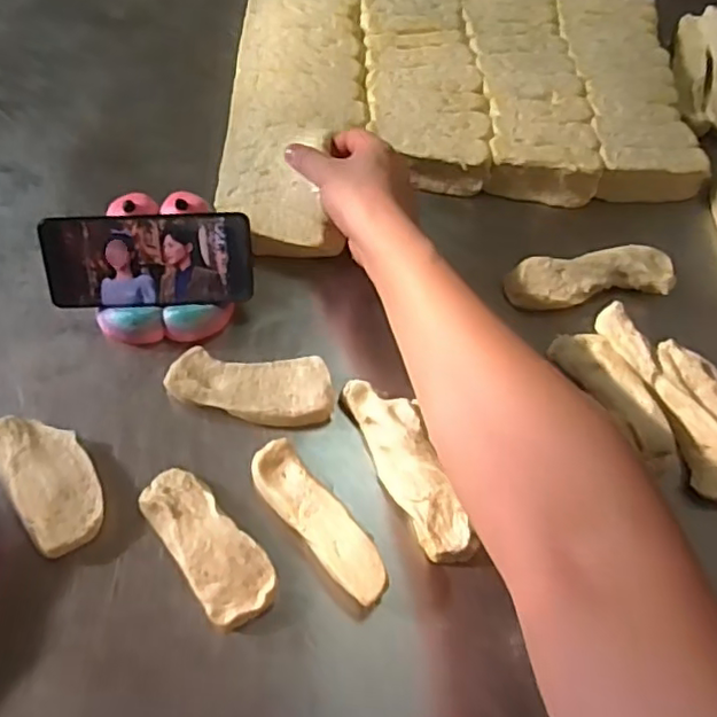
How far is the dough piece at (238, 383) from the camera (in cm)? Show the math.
Edge pixels: (163, 381), (335, 395)
Real size across the view ≈ 13.4 cm
Size in pixels = √((335 − 163)² + (395 − 381)²) = 173 px
Focal length ≈ 680 px
Distance = focal length × real size / size in pixels = 680 × 13.4 / 173 = 52.7 cm
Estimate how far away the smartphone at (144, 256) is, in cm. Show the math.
Edge pixels: (43, 264), (253, 259)
Real size across the view ≈ 16.4 cm
Size in pixels = √((253 − 43)² + (264 − 259)²) = 210 px
Distance = focal length × real size / size in pixels = 680 × 16.4 / 210 = 53.1 cm
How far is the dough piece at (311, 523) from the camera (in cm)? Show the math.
Edge pixels: (259, 450), (382, 595)
Real size across the view ≈ 13.2 cm
Size in pixels = √((382 − 259)² + (595 − 450)²) = 190 px
Distance = focal length × real size / size in pixels = 680 × 13.2 / 190 = 47.2 cm
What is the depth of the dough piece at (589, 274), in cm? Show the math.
Edge pixels: (503, 289), (674, 267)
Real size across the view ≈ 15.1 cm
Size in pixels = √((674 − 503)² + (289 − 267)²) = 172 px
Distance = focal length × real size / size in pixels = 680 × 15.1 / 172 = 59.7 cm
